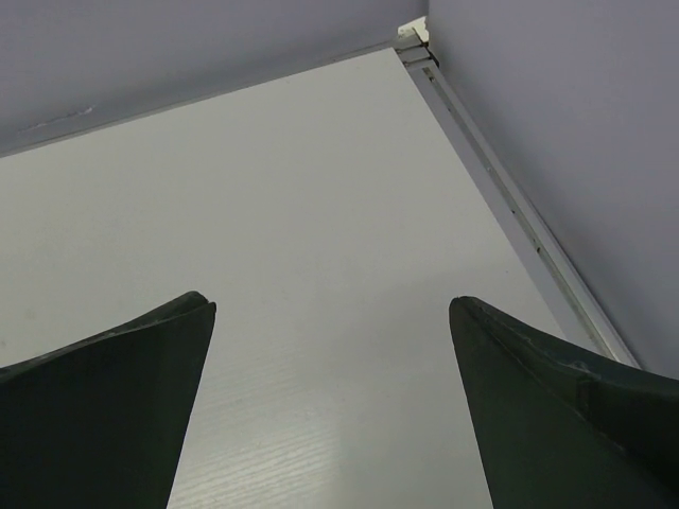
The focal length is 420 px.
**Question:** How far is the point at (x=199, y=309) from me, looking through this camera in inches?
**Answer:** approximately 5.4 inches

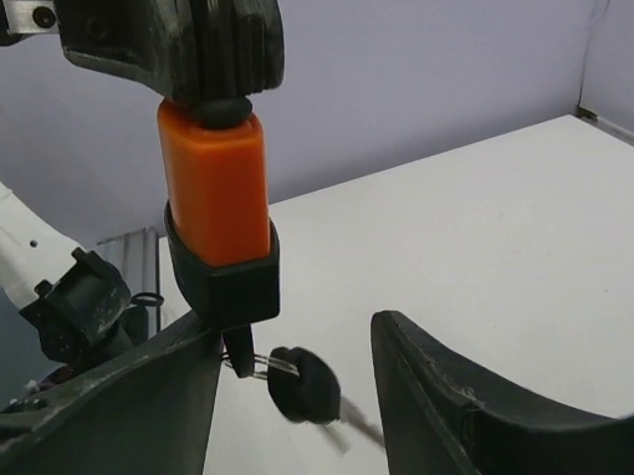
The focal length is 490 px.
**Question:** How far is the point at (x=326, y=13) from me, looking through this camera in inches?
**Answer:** approximately 26.5 inches

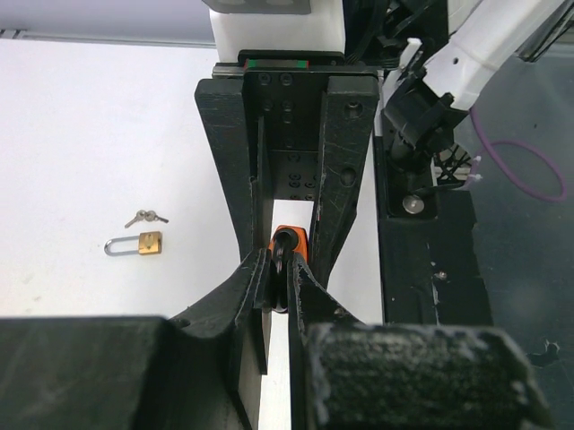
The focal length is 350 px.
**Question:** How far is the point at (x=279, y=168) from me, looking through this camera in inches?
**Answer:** approximately 7.8 inches

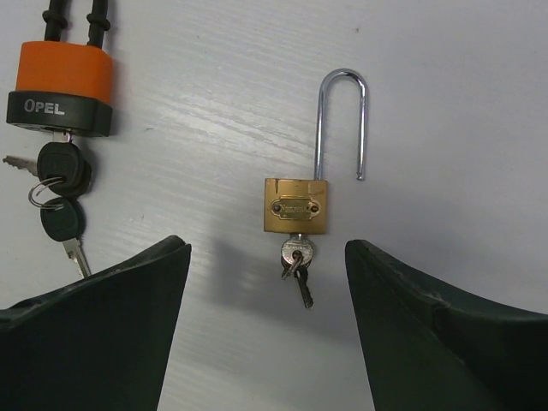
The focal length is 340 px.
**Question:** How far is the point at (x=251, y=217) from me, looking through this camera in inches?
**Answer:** approximately 6.8 inches

